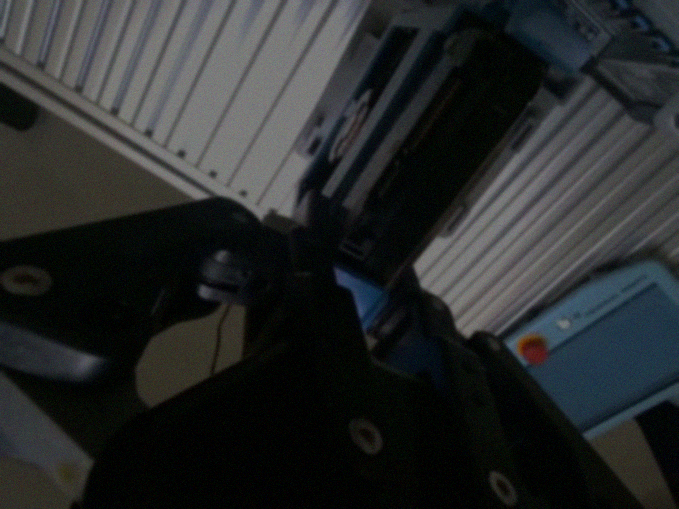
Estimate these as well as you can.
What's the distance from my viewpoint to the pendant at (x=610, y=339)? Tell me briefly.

The scene depth at the pendant at (x=610, y=339) is 520 millimeters.

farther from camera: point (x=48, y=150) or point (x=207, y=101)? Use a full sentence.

Of point (x=48, y=150) and point (x=207, y=101), the camera is farther from point (x=48, y=150).

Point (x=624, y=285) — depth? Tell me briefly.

The camera is separated from point (x=624, y=285) by 485 millimeters.

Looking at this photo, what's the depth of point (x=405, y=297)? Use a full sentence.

From where the picture was taken, point (x=405, y=297) is about 131 millimeters away.

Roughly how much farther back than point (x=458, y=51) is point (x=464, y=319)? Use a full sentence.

Compared with point (x=458, y=51), point (x=464, y=319) is farther from the lens by 440 millimeters.

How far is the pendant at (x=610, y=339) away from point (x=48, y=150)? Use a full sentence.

The straight-line distance between the pendant at (x=610, y=339) and point (x=48, y=150) is 1509 millimeters.

